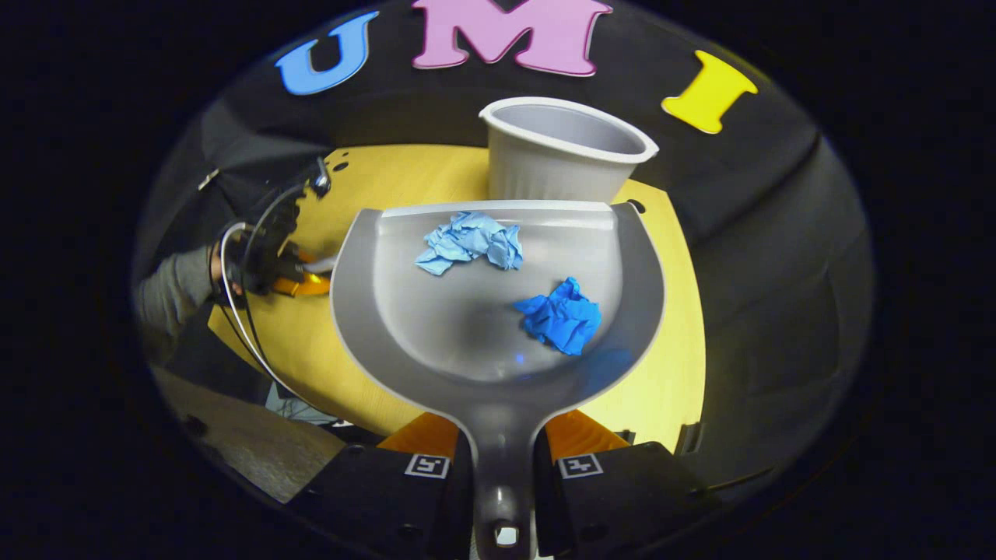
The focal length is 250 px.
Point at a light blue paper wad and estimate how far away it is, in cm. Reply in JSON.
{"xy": [469, 239], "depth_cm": 17.0}
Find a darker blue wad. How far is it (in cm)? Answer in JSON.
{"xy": [562, 316], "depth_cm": 15.3}
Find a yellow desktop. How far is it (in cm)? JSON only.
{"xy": [669, 365], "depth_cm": 28.0}
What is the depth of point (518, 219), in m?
0.176
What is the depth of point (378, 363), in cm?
12.4
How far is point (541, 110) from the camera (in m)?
0.260
